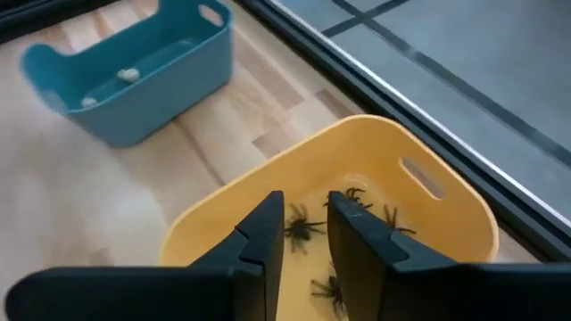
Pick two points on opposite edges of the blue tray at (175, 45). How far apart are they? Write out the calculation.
Real size ≈ 13.7 cm
Edge pixels: (49, 106), (230, 42)
Apparent size = √((230 - 49)² + (106 - 42)²) = 192 px
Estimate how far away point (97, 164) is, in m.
0.236
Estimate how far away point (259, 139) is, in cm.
24.4
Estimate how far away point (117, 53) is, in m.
0.272
